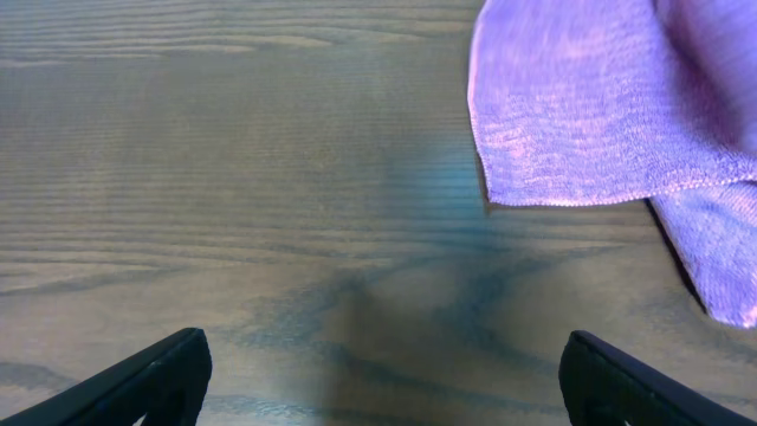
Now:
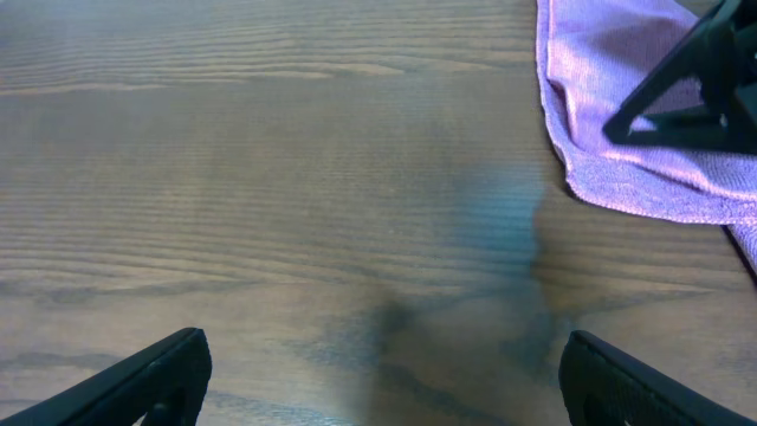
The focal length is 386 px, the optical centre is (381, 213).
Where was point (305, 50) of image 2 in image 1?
[225, 22]
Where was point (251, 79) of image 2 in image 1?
[166, 54]
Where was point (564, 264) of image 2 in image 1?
[493, 229]
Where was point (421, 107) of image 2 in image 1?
[349, 79]
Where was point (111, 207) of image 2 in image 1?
[4, 199]
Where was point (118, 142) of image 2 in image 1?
[10, 126]
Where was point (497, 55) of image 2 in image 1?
[425, 25]
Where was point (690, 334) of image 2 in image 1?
[606, 286]
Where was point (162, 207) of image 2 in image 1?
[68, 196]
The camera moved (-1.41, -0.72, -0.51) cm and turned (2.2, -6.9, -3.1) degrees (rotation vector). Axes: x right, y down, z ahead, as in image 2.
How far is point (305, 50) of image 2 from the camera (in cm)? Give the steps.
Same point in image 1: (225, 22)
Lens distortion: small
Without the rotation = (225, 22) rotated by (-2.2, 6.9, 3.1) degrees = (288, 40)
Disparity in x = 288 - 305 = -17 px
Pixels from centre = 288 - 381 = -93 px
Depth = (focal length * move right - pixels from centre * move ahead) / disparity = (386 * (-1.41) - (-93) * (-0.51)) / (-17) = (-544.26 - 47.43) / (-17) = -591.69 / (-17) = 34.8 cm
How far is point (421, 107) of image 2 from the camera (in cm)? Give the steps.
Same point in image 1: (349, 79)
Lens distortion: small
Without the rotation = (349, 79) rotated by (-2.2, 6.9, 3.1) degrees = (402, 95)
Disparity in x = 402 - 421 = -19 px
Pixels from centre = 402 - 381 = 21 px
Depth = (focal length * move right - pixels from centre * move ahead) / disparity = (386 * (-1.41) - 21 * (-0.51)) / (-19) = (-544.26 - (-10.71)) / (-19) = -533.55 / (-19) = 28.1 cm
